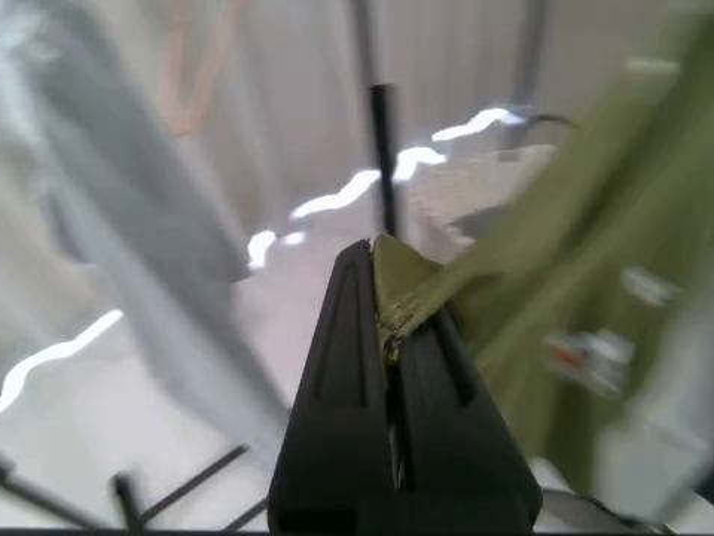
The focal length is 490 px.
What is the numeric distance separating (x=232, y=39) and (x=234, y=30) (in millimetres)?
21

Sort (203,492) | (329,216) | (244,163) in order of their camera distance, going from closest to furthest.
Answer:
1. (203,492)
2. (244,163)
3. (329,216)

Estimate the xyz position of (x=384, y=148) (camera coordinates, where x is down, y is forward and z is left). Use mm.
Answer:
(-185, 744, -41)

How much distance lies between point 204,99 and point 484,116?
1.113 meters

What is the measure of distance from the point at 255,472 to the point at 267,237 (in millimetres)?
747

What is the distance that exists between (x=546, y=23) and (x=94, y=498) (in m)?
1.786

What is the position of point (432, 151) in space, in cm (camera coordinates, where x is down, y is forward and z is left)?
(-42.7, 177.5, -27.2)

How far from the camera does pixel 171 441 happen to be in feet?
3.781

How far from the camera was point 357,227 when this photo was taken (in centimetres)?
158.8

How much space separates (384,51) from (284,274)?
2.387 feet

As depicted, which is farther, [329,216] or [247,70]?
[329,216]

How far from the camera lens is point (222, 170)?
132.8 centimetres

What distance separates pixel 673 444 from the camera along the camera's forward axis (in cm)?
103.4

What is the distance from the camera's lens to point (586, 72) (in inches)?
56.57

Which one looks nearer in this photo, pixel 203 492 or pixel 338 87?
pixel 203 492

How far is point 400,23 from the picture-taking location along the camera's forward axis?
1.391 m

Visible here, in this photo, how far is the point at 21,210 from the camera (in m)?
1.098

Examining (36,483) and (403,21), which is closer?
(36,483)

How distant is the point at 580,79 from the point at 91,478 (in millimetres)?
1724

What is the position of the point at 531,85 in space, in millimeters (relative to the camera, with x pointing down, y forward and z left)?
(-599, 1602, -571)

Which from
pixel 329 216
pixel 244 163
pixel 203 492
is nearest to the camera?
pixel 203 492

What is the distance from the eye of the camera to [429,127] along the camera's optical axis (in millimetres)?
1723

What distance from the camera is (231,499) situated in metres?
1.042
